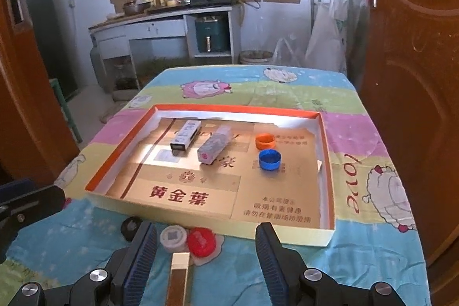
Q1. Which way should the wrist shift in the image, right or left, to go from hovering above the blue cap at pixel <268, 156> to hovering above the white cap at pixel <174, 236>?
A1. left

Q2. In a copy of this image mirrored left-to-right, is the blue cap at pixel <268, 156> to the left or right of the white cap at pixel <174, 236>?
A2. left

